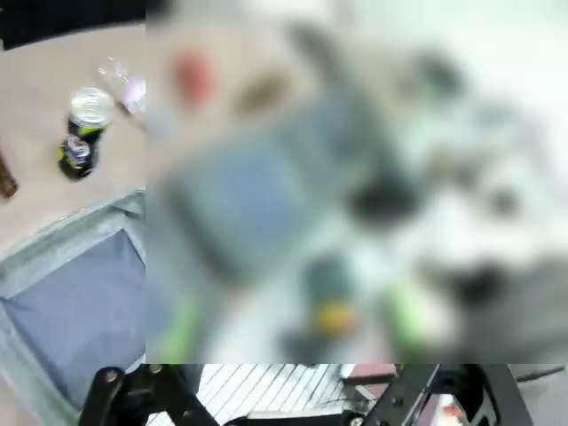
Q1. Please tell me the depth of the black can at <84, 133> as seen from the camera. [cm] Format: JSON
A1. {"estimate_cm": 31.0}

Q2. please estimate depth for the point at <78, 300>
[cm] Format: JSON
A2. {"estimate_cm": 33.7}

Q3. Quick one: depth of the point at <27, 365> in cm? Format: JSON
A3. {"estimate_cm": 25.2}

